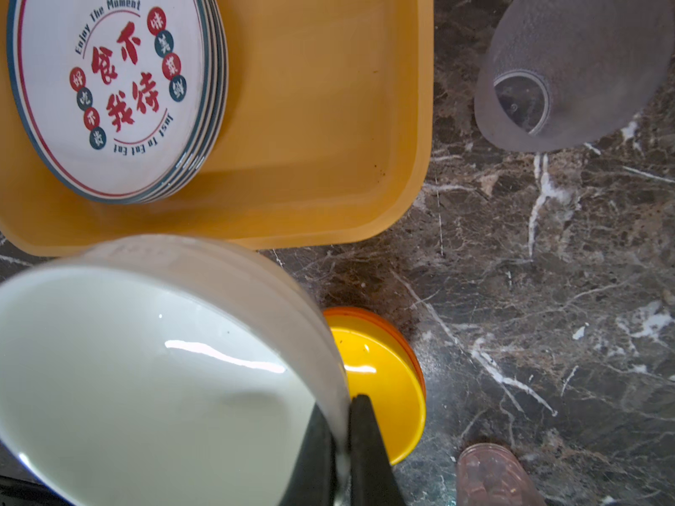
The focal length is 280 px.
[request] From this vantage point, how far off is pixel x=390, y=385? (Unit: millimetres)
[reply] Maybe 192 millimetres.
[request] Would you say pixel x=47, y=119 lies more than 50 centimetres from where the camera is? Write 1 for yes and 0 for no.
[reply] 0
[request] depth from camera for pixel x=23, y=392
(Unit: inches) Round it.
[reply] It's about 4 inches away.
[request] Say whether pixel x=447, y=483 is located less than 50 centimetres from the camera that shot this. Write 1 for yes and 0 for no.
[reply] 1
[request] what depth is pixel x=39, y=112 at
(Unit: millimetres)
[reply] Close to 251 millimetres.
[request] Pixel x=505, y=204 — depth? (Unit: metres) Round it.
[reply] Somewhere near 0.21 metres.
